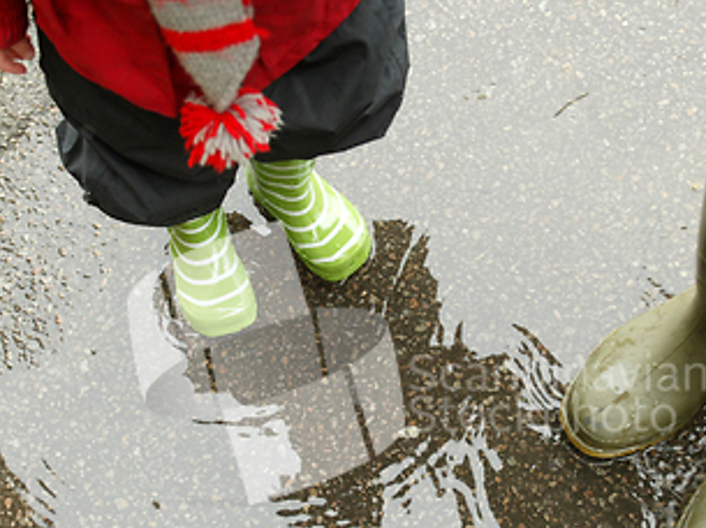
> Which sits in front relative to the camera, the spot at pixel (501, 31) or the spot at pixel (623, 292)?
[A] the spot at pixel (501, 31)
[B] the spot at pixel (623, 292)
B
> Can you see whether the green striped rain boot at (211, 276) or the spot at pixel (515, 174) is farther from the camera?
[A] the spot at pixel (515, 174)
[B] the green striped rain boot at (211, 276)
A
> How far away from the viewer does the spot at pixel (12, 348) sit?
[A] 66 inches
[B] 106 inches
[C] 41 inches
C
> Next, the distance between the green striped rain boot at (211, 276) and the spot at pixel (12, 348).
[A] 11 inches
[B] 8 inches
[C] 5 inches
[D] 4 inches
A
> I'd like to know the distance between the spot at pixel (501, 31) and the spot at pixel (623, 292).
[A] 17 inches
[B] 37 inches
A
